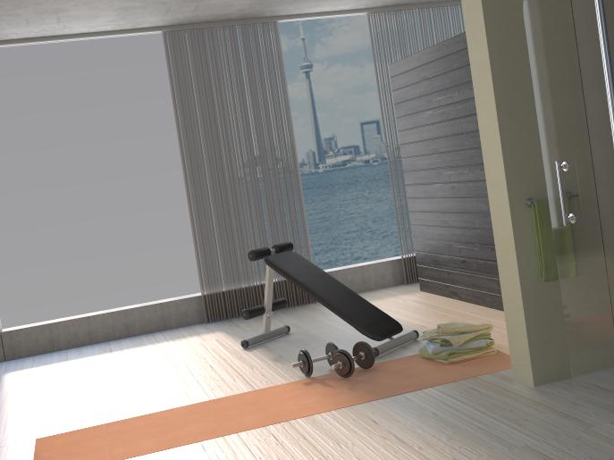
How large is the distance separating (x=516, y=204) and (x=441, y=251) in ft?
9.31

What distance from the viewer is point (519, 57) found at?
4096 mm

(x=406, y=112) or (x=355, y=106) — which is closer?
(x=406, y=112)

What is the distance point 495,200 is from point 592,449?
1424mm

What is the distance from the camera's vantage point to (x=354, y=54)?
36.4 metres

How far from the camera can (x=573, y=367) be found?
12.7ft

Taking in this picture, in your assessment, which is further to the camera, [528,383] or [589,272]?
[528,383]

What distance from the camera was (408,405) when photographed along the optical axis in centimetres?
416

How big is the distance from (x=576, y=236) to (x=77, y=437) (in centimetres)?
285

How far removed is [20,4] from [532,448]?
455cm

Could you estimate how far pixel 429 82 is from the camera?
261 inches

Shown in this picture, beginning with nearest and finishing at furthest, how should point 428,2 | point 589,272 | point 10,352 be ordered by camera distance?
point 589,272, point 10,352, point 428,2

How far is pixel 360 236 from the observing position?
37258 mm

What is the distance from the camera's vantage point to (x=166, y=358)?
6.14 meters

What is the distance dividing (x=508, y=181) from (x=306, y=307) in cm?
368

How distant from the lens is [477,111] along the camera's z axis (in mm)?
4243

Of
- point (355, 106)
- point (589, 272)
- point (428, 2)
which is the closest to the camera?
point (589, 272)

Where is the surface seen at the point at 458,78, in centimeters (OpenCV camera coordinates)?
(118, -118, 614)

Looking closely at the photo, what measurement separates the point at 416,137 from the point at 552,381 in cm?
326

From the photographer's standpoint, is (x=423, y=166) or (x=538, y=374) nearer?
(x=538, y=374)

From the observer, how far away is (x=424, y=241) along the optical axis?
723 cm

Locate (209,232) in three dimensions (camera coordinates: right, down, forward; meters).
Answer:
(-0.91, 0.02, 7.36)

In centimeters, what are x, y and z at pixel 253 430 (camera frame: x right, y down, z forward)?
(-28, 103, 411)
